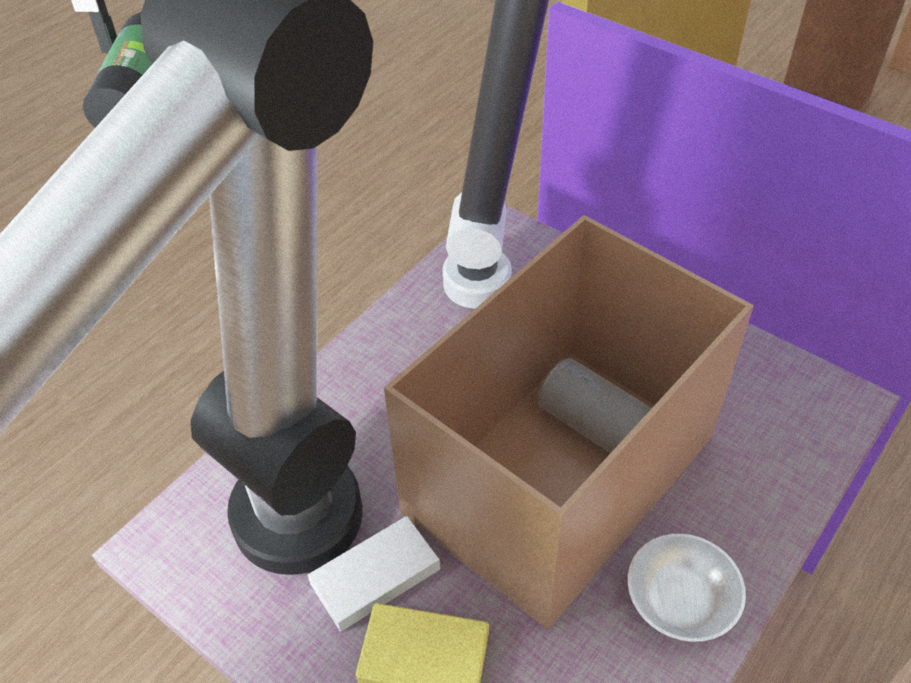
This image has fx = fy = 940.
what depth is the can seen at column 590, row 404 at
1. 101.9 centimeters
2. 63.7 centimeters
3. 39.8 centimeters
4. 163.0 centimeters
1
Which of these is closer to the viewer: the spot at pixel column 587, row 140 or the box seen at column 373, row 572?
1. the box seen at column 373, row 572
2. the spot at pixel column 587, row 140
1
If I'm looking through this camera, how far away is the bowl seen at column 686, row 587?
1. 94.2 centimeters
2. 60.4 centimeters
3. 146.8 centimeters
1
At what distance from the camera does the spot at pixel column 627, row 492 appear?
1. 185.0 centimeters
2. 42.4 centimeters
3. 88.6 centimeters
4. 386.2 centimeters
3
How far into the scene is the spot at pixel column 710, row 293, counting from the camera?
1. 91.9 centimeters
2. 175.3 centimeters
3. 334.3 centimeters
1
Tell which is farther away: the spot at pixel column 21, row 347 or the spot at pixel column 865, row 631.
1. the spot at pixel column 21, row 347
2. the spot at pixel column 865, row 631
2
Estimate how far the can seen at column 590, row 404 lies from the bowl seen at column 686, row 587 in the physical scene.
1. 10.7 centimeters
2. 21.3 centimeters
2
